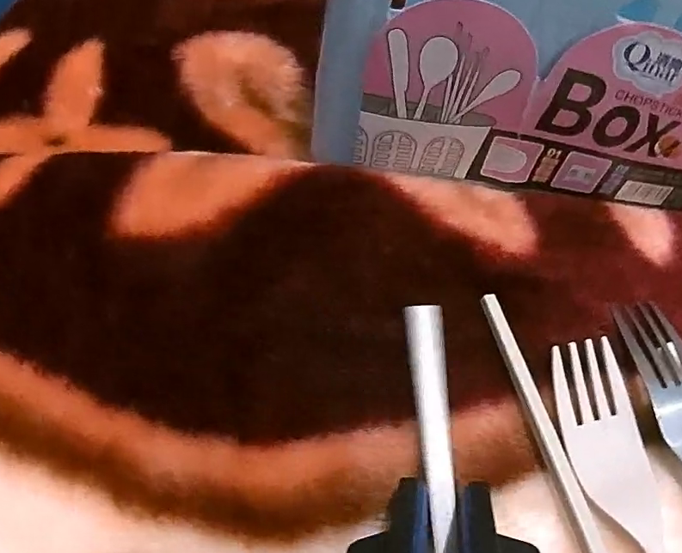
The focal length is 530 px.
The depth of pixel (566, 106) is 6.1 in.
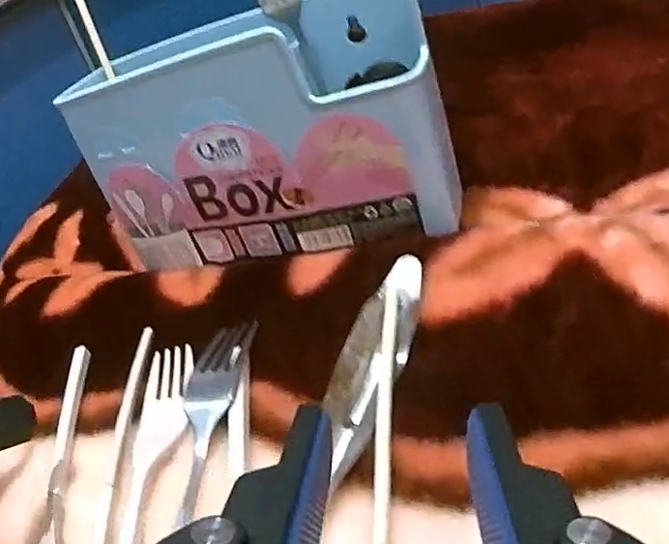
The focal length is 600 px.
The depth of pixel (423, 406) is 7.7 in.
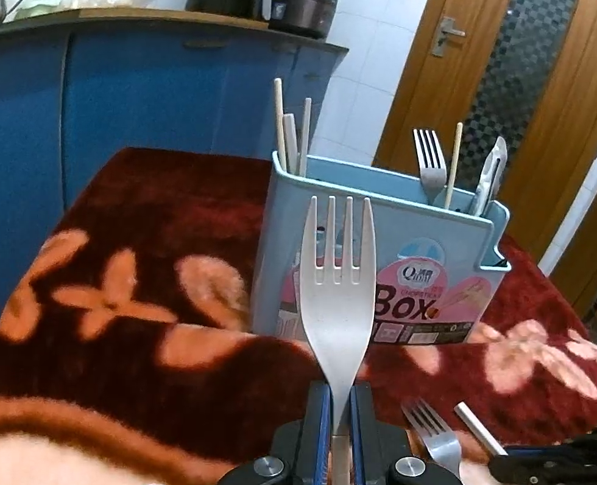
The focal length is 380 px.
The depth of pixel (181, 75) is 30.3 in.
